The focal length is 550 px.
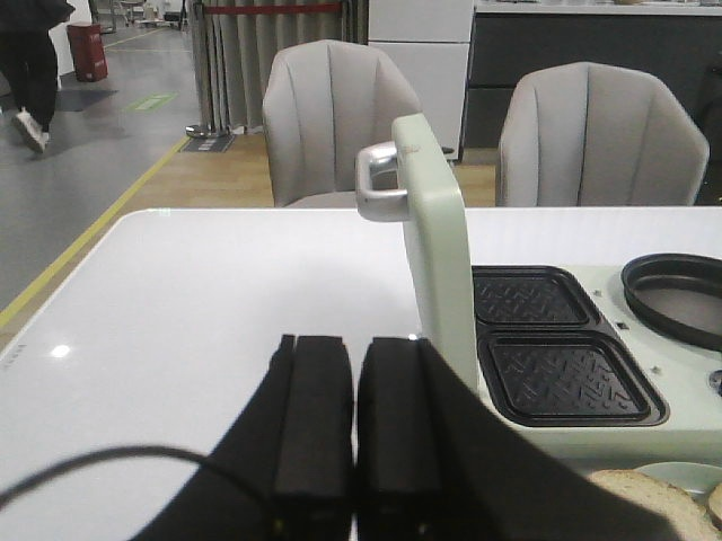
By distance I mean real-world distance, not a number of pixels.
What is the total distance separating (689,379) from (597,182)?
1017 millimetres

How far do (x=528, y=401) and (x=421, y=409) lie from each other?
0.387 meters

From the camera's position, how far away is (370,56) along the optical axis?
1712 millimetres

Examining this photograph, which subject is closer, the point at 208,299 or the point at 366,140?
the point at 208,299

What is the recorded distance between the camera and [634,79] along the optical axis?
133.5cm

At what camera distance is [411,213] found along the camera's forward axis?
1.237 feet

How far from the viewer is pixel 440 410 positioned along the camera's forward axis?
0.087 metres

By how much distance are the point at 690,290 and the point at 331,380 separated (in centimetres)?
61.9

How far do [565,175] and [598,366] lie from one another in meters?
1.002

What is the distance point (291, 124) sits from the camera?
5.386 feet

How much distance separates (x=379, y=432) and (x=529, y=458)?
2.3cm

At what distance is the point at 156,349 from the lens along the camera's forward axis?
1.942 feet

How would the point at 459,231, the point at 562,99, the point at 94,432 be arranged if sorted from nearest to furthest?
the point at 459,231 → the point at 94,432 → the point at 562,99

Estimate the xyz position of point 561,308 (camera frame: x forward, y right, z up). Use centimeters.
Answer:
(56.8, 20.4, -6.4)

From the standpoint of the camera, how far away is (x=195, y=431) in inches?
19.29

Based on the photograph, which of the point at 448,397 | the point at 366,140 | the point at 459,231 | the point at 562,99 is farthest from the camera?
the point at 366,140

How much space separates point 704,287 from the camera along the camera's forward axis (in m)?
0.606

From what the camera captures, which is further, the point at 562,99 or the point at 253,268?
the point at 562,99

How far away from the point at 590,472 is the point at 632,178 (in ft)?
3.601

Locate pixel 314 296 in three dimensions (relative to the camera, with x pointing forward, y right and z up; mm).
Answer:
(689, -60, -64)

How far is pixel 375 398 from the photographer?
9.5 cm

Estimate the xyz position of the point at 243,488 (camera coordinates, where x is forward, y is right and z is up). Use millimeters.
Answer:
(71, -15, -31)

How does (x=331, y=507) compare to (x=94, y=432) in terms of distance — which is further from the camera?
(x=94, y=432)
